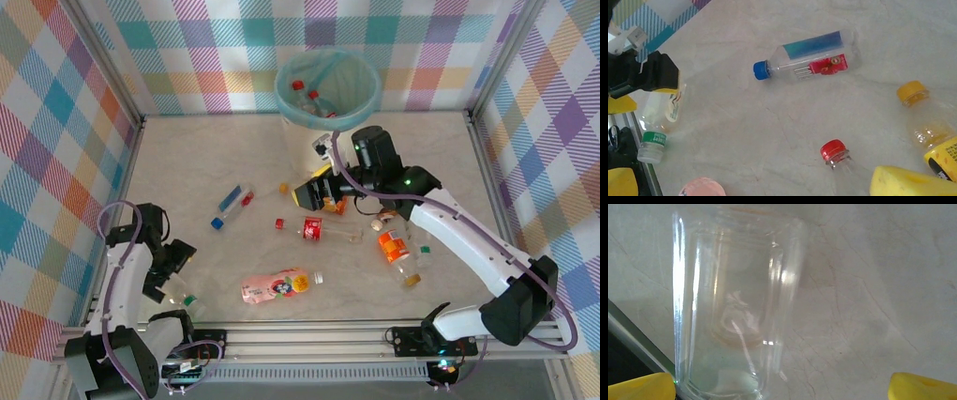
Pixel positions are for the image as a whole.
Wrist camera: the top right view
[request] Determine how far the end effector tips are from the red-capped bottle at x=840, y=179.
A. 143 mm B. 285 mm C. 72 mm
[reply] B
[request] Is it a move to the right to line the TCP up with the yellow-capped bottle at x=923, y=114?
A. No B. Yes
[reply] B
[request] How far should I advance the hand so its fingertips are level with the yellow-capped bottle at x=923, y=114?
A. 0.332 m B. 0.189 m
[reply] B
